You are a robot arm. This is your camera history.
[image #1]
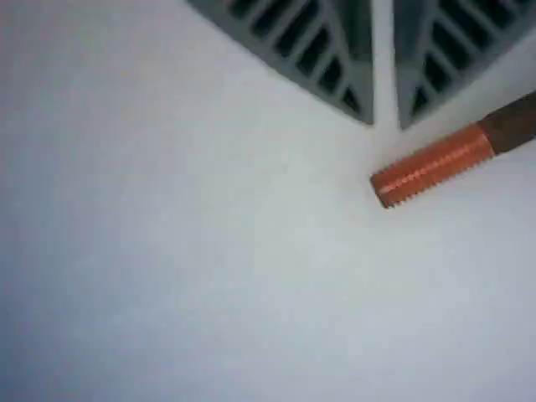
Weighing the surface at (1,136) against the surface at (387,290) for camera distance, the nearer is the surface at (387,290).
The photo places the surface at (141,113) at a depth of 250 mm.
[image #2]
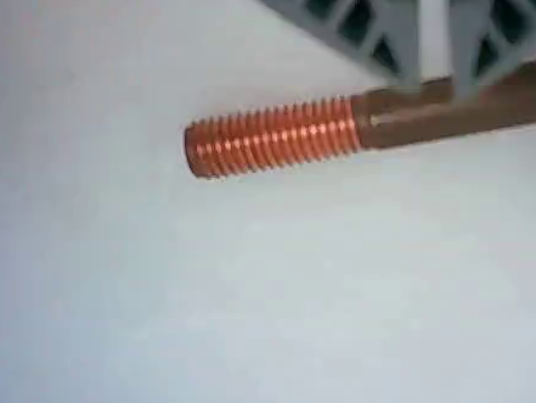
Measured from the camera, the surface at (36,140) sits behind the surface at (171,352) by 48 mm.
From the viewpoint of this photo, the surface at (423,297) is 189 mm away.
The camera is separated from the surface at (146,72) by 233 mm.
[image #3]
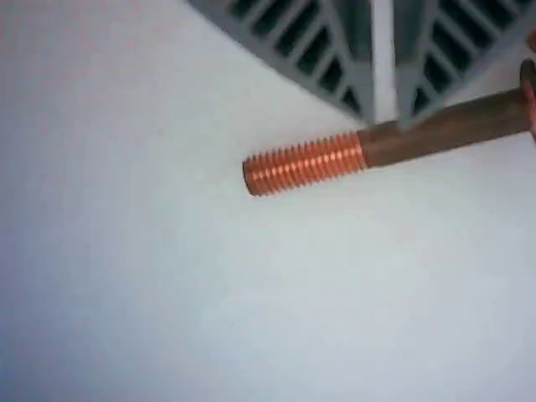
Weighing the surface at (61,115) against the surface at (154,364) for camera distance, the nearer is the surface at (154,364).
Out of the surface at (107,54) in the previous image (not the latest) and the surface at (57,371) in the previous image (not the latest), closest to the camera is the surface at (57,371) in the previous image (not the latest).
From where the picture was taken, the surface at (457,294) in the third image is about 173 mm away.
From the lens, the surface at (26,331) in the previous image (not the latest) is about 196 mm away.
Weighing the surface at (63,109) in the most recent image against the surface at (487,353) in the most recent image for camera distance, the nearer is the surface at (487,353) in the most recent image.
